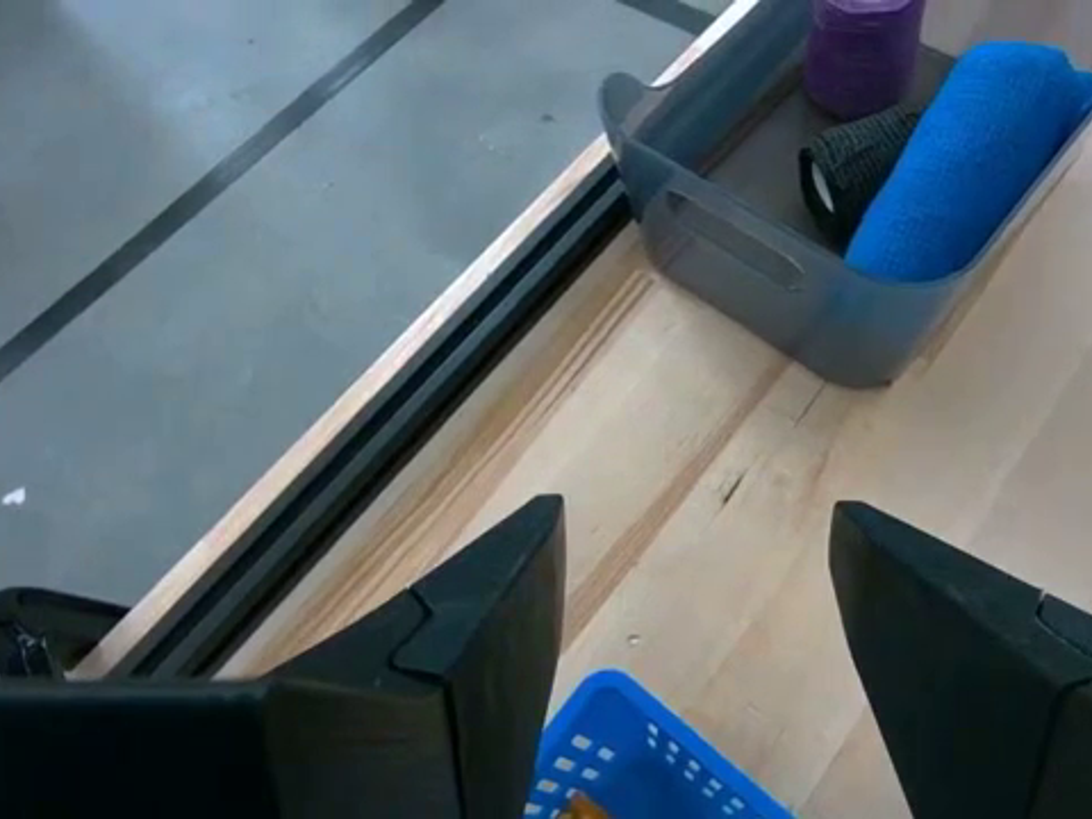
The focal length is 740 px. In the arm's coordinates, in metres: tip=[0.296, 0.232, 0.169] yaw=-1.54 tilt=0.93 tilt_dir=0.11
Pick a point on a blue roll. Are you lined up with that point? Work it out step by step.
Blue roll: pixel (965, 155)
Going straight down, the gripper lands at: (713, 733)
Gap right in the picture ≈ 0.094 m
Gap up in the picture ≈ 0.161 m
Picture right, in the arm's axes = (cos(yaw), sin(yaw)) = (cos(-1.54), sin(-1.54)) = (0.031, -1.000)
Picture up, in the arm's axes = (-sin(yaw), cos(yaw)) = (1.000, 0.031)
Move = gap right * picture right + gap up * picture up = 0.094 * (0.031, -1.000) + 0.161 * (1.000, 0.031) = (0.164, -0.089) m
Target = tip + move = (0.296, 0.232) + (0.164, -0.089) = (0.460, 0.143) m
Length of the move = sqrt(0.164^2 + (-0.089)^2) = 0.187 m
Lined up (within 0.02 m)? 0.187 >= 0.02, so no
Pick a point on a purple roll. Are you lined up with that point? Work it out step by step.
Purple roll: pixel (865, 48)
Going straight down, the gripper lands at: (713, 733)
Gap right in the picture ≈ 0.079 m
Gap up in the picture ≈ 0.248 m
Picture right, in the arm's axes = (cos(yaw), sin(yaw)) = (cos(-1.54), sin(-1.54)) = (0.031, -1.000)
Picture up, in the arm's axes = (-sin(yaw), cos(yaw)) = (1.000, 0.031)
Move = gap right * picture right + gap up * picture up = 0.079 * (0.031, -1.000) + 0.248 * (1.000, 0.031) = (0.250, -0.071) m
Target = tip + move = (0.296, 0.232) + (0.250, -0.071) = (0.546, 0.161) m
Length of the move = sqrt(0.250^2 + (-0.071)^2) = 0.260 m
Lined up (within 0.02 m)? 0.260 >= 0.02, so no
